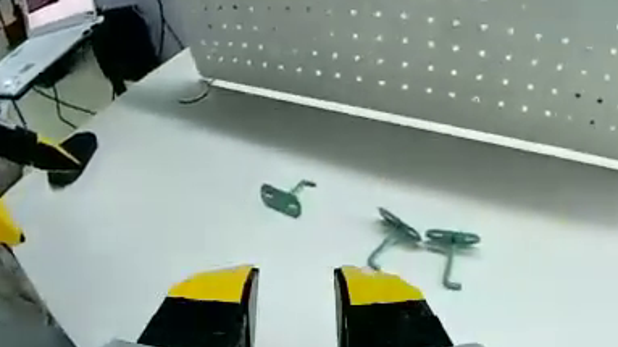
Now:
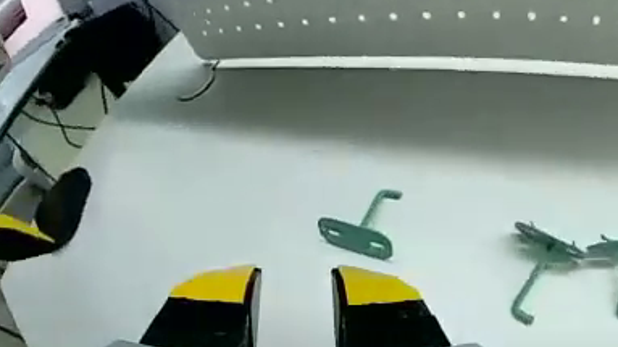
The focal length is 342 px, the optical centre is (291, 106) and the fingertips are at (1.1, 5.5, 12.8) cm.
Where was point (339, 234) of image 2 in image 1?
[272, 197]
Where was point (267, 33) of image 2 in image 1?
[253, 68]
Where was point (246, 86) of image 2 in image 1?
[229, 102]
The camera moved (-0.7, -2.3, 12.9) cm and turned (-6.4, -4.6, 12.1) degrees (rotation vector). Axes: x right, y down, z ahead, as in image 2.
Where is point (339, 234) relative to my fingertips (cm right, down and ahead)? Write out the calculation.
Same point in image 1: (272, 197)
Lens distortion: small
Without the rotation = (272, 197) rotated by (6.4, 4.6, -12.1) degrees = (315, 156)
Parallax in y = 156 − 234 = -78 px
Pixels from centre = 156 − 106 = 50 px
Depth = (focal length × move down − pixels from centre × move ahead) / parallax = (342 × (-2.3) − 50 × 12.9) / (-78) = (-786.6 − 645) / (-78) = -1431.6 / (-78) = 18.4 cm
Right of the camera ≈ 2.7 cm
Down from the camera ≈ 7.3 cm
From the fingertips = (right, down, depth) − fingertips = (2.7, 7.3, 18.4) − (1.1, 5.5, 12.8) = (1.6, 1.8, 5.6) cm
Would the fingertips close on that exact spot? no
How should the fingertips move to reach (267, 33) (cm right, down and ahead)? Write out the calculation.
Same point in image 1: (253, 68)
Lens distortion: small
Without the rotation = (253, 68) rotated by (6.4, 4.6, -12.1) degrees = (269, 35)
Parallax in x = 269 − 267 = 2 px, too small to triangulate
Estimated depth ≈ 31.5 cm
Right of the camera ≈ -2.3 cm
Down from the camera ≈ -6.9 cm
From the fingertips = (right, down, depth) − fingertips = (-2.3, -6.9, 31.5) − (1.1, 5.5, 12.8) = (-3.4, -12.4, 18.7) cm
Would the fingertips close on that exact spot? no
